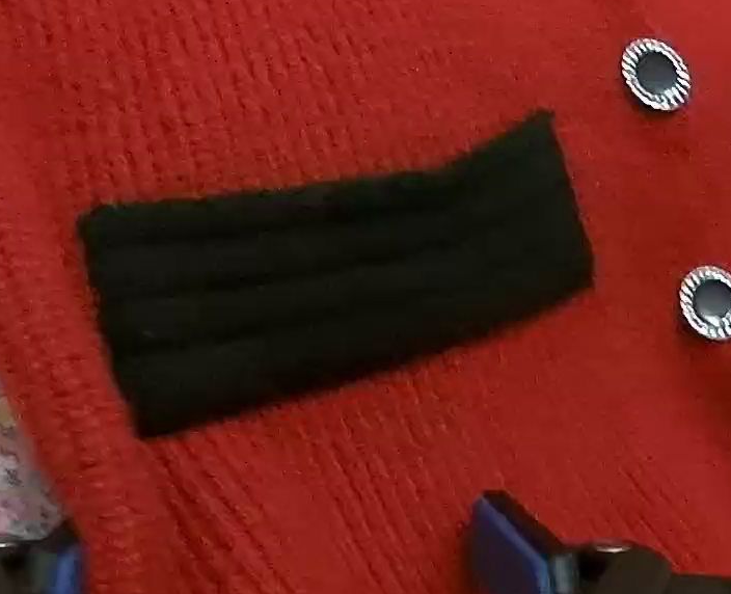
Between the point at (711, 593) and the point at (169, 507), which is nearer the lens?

Between the point at (169, 507) and the point at (711, 593), the lens is nearest to the point at (711, 593).

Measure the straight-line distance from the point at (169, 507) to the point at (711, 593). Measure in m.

From the point at (169, 507) to the point at (711, 593) it is 0.096 metres.

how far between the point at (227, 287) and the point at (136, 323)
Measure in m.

The point at (136, 323) lies at a distance from the point at (227, 287) of about 0.020 metres.

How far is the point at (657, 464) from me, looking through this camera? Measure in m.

The distance between the lens and the point at (657, 464) is 0.187 metres.

